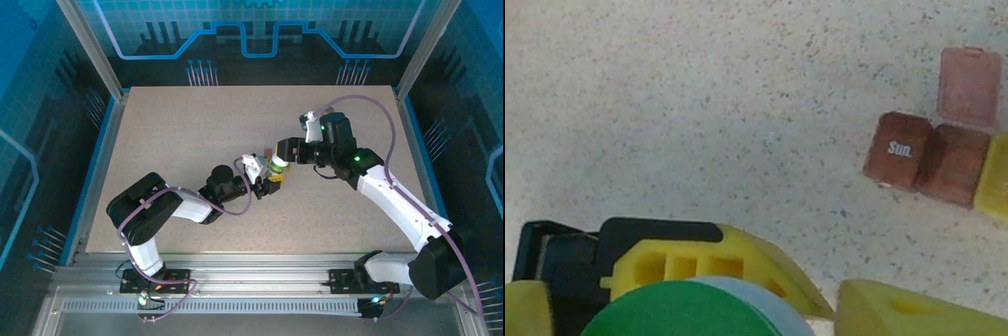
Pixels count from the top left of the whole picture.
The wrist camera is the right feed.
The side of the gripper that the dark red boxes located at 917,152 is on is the right.
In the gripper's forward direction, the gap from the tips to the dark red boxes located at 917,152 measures 18 centimeters.
